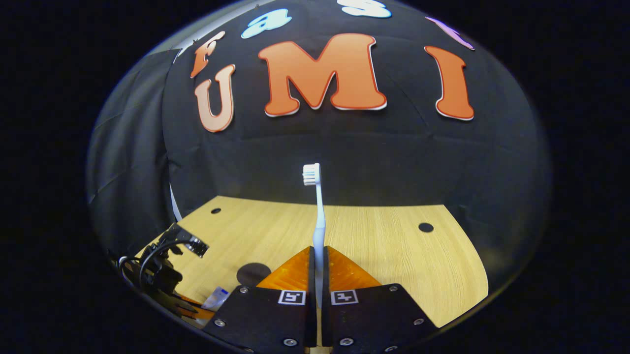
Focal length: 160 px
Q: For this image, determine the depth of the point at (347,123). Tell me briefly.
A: It's roughly 39.1 centimeters from the lens.
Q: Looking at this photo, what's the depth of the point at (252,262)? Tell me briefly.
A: The point at (252,262) sits about 29.8 centimeters away.
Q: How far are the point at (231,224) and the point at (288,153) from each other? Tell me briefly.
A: Best guess: 32.6 centimeters.
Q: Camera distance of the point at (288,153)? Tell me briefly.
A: I'd estimate 47.8 centimeters.
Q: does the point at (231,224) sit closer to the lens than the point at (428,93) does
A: No.
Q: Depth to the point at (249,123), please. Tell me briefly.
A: It's roughly 46.2 centimeters from the lens.
